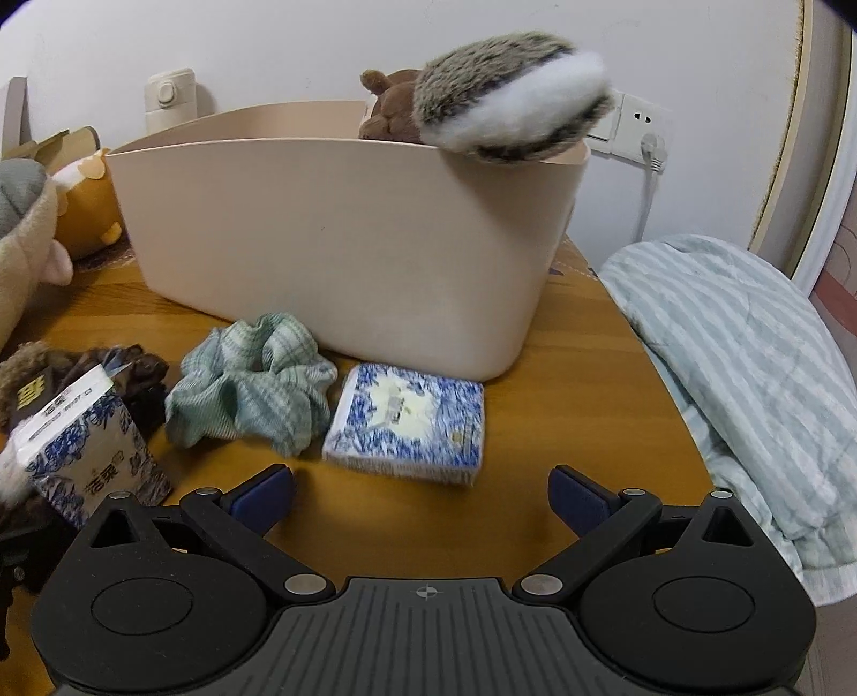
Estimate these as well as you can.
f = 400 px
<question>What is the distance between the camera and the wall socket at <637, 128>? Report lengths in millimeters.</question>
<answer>385</answer>
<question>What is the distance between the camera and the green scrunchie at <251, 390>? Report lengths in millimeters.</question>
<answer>135</answer>
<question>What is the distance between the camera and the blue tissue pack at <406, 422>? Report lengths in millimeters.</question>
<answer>167</answer>
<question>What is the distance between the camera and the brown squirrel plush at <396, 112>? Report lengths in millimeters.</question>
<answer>138</answer>
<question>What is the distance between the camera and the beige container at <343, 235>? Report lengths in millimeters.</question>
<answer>154</answer>
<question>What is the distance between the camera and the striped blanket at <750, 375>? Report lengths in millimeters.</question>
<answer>244</answer>
